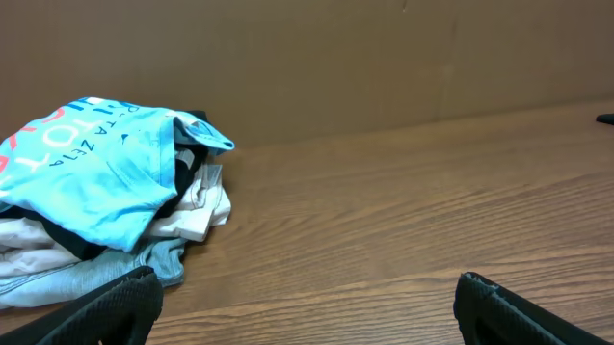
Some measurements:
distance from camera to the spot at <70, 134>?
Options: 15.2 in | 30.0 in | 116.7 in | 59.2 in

15.2 in

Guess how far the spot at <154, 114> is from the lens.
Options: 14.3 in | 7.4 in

14.3 in

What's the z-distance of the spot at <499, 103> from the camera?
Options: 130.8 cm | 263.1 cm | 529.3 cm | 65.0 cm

65.0 cm

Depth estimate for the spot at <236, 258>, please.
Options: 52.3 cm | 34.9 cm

34.9 cm

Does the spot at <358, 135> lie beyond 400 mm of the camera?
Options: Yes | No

Yes

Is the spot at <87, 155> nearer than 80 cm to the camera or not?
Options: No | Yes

Yes

